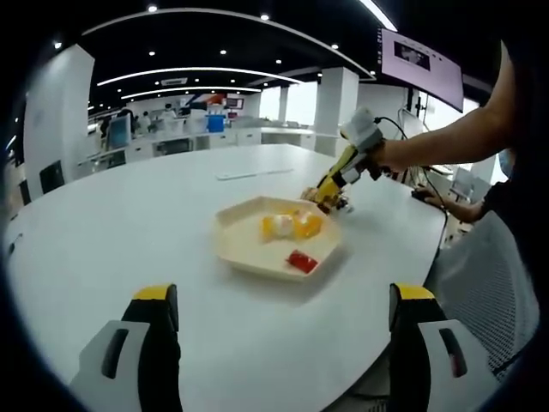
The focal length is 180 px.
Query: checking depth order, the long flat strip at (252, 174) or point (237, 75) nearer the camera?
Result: The long flat strip at (252, 174) is closer.
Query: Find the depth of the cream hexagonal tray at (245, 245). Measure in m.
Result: 0.29 metres, roughly.
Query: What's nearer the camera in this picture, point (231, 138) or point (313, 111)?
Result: Closer: point (231, 138)
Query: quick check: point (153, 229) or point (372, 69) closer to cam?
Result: Point (153, 229).
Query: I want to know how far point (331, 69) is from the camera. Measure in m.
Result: Around 3.39 metres.
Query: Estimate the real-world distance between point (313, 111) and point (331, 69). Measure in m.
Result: Looks like 1.69 metres.
